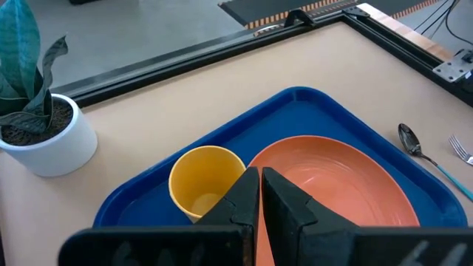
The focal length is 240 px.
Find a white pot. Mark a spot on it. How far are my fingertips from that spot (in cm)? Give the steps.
Where the fingertips would meet: at (260, 177), depth: about 11.0 cm
White pot: at (53, 157), depth: about 36.0 cm
Forward = object depth - fingertip depth = 36.0 - 11.0 = 25.0 cm
Right of the fingertips: about -29.1 cm
Down from the fingertips: about 1.4 cm
Straight-line distance = sqrt(forward^2 + right^2 + down^2) = sqrt(25.0^2 + (-29.1)^2 + 1.4^2) = 38.4 cm
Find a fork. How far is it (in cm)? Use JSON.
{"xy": [459, 148], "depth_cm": 48.0}
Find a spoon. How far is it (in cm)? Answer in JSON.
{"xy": [411, 143], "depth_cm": 44.3}
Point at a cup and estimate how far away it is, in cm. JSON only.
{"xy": [208, 170], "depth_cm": 32.7}
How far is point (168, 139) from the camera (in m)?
0.45
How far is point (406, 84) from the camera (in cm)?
61.8
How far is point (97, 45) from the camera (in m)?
1.72
